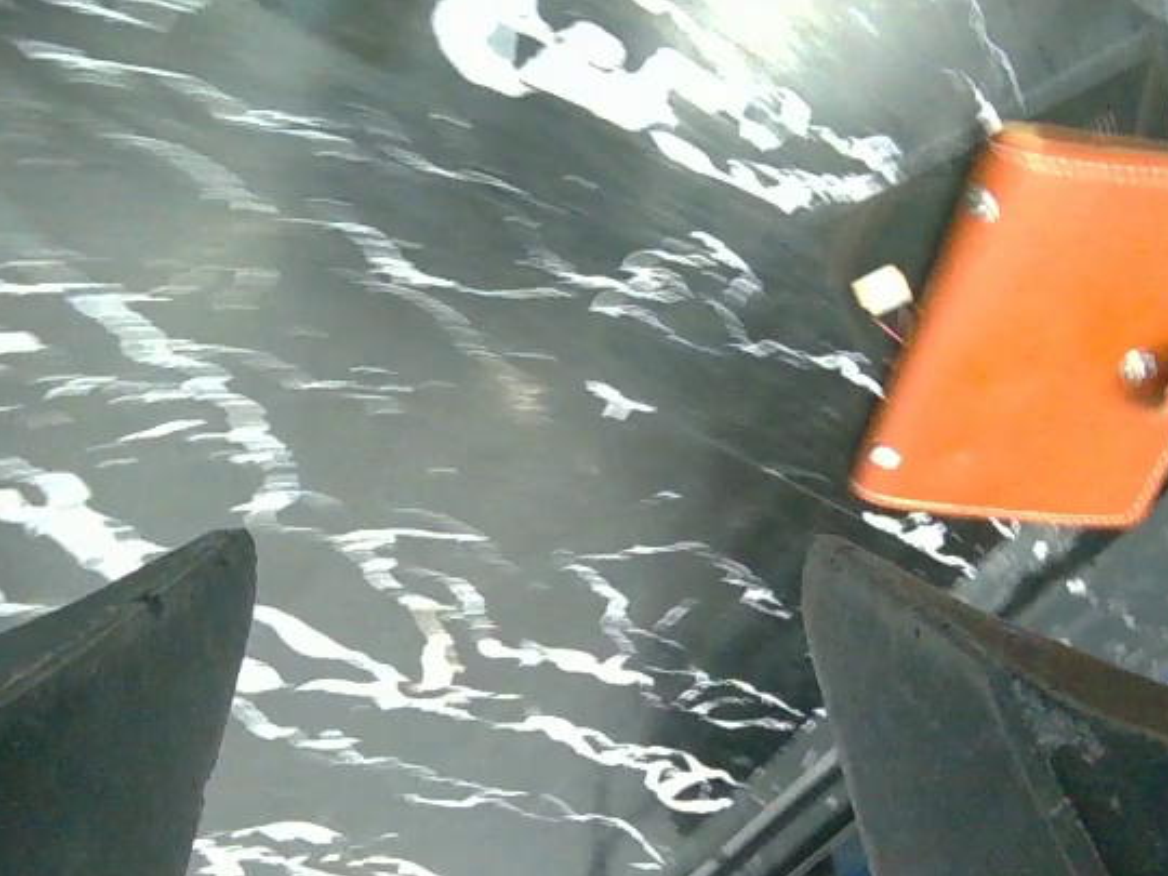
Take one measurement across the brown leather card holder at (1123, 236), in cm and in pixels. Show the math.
Real span ≈ 10.6 cm
Edges: (1016, 517), (1164, 146)
Apparent span = √((1164 - 1016)² + (517 - 146)²) = 399 px
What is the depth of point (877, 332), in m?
0.250
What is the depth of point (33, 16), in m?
0.206
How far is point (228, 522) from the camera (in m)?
0.283
